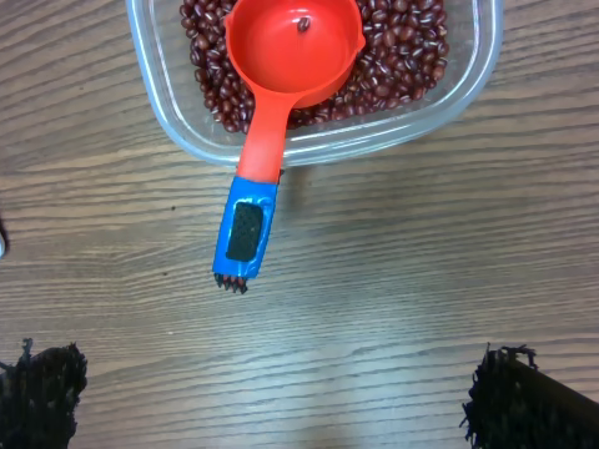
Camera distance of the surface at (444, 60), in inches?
Around 8.1 inches.
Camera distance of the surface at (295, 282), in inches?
Around 11.3 inches.
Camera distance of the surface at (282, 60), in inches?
Around 7.9 inches.
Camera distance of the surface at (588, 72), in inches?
Around 9.2 inches.
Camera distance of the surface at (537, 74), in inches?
Around 9.3 inches.
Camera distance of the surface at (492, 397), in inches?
Around 3.6 inches.
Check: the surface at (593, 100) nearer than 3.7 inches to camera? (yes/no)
No.
